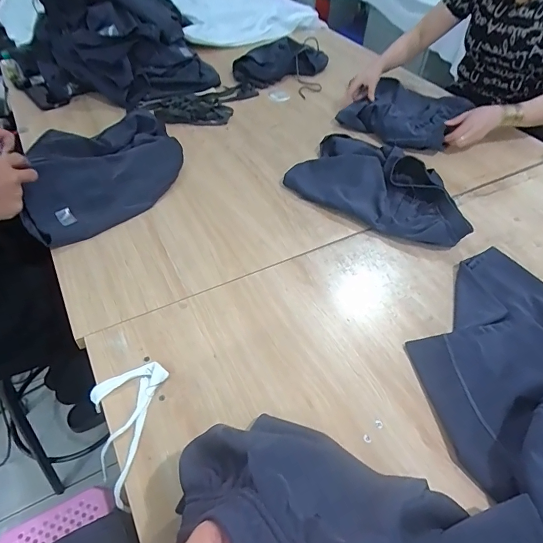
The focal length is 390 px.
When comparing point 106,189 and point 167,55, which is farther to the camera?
point 167,55

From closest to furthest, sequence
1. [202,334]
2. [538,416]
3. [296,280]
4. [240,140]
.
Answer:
[538,416] → [202,334] → [296,280] → [240,140]

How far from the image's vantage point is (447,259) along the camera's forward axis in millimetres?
723

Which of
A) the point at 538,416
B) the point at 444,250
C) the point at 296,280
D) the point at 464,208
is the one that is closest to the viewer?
the point at 538,416

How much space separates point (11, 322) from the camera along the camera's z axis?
673 mm

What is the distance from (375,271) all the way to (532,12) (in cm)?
80.8

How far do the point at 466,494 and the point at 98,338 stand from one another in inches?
20.99

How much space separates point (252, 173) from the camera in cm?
86.5

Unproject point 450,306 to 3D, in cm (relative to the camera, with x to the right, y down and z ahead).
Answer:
(29.6, 5.7, 64.7)

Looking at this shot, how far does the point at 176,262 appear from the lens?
697 millimetres

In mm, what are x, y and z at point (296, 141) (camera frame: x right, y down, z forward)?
(64, -335, 1010)

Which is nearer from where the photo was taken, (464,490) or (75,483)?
(464,490)

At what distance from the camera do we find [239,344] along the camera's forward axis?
1.912 feet

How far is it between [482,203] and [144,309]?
2.355 feet

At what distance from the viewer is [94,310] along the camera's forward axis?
0.604 m

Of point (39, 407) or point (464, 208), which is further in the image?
point (39, 407)

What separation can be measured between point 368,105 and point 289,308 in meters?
0.643

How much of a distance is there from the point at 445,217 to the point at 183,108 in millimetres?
692

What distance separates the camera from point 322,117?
41.33 inches

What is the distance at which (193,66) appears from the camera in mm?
1137

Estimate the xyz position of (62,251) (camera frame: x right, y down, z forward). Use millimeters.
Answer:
(-369, -36, 692)

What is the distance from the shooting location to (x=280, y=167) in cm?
95.4

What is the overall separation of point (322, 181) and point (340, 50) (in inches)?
23.25
